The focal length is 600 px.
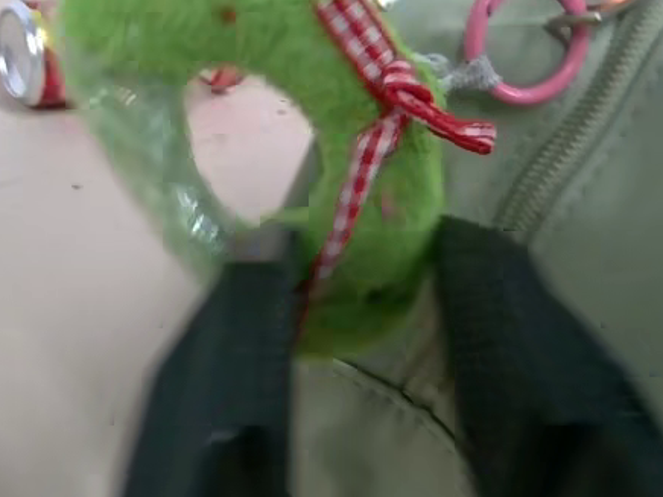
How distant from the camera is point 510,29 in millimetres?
112

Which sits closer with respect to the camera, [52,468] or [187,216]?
[187,216]

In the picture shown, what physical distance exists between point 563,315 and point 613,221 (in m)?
0.035

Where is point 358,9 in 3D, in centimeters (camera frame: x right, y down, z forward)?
(0.4, -3.7, 8.9)

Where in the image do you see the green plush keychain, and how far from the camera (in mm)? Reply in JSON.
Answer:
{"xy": [248, 40], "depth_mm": 93}

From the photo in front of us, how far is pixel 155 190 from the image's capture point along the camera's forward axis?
0.111 m

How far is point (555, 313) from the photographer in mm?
80

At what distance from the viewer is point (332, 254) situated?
10.0cm

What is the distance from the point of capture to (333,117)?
0.095 m

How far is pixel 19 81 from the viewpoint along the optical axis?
11.21 inches

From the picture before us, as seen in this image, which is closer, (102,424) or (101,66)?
(101,66)

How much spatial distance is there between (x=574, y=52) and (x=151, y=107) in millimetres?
78

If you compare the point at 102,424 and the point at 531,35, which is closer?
the point at 531,35

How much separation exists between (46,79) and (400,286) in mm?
241

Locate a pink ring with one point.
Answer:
(525, 17)

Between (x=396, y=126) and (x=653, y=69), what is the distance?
0.050m

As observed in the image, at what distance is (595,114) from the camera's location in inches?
4.23

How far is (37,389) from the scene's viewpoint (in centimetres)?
17.7

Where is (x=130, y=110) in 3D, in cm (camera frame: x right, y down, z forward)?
(-3.6, -2.5, 10.6)
